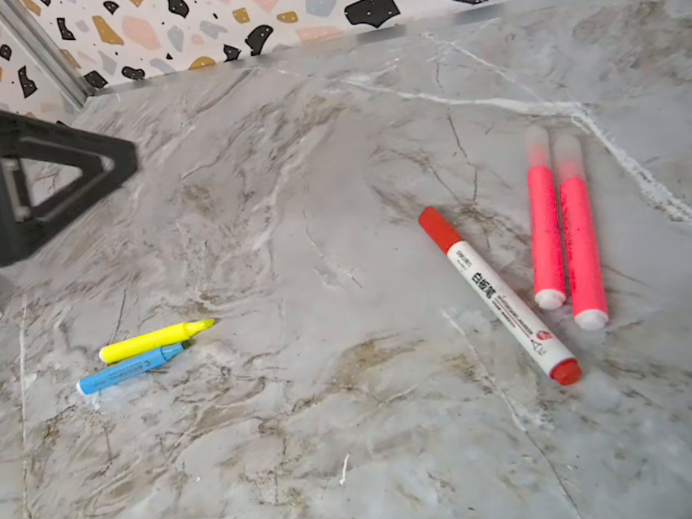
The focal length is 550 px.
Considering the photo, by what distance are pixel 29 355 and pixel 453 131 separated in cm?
46.6

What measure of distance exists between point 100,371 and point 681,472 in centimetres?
41.7

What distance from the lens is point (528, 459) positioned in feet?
1.083

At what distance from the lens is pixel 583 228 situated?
0.380m

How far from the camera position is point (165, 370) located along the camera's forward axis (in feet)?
1.479

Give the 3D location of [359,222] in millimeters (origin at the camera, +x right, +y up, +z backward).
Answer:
(6, 28, -466)

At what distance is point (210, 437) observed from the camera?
40.0cm

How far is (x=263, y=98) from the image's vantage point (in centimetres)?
61.6

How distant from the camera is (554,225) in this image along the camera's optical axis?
1.282ft

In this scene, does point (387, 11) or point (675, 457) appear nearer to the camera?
point (675, 457)

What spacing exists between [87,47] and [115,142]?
0.648m

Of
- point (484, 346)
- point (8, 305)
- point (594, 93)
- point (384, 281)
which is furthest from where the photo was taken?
point (8, 305)

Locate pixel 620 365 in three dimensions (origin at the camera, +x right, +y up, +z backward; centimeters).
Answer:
(13.8, -5.3, -34.4)

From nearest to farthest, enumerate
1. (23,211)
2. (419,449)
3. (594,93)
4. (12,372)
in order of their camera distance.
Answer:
(23,211) → (419,449) → (594,93) → (12,372)

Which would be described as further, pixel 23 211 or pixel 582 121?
pixel 582 121

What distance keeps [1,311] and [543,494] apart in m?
0.593

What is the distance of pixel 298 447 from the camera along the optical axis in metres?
0.374

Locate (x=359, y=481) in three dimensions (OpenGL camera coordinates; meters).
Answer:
(0.005, -0.128, -0.349)

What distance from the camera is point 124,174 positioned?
0.866 ft

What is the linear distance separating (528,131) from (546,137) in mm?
12

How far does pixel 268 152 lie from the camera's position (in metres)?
0.562

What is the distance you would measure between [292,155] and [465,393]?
27.8cm

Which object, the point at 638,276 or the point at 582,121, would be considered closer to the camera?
the point at 638,276
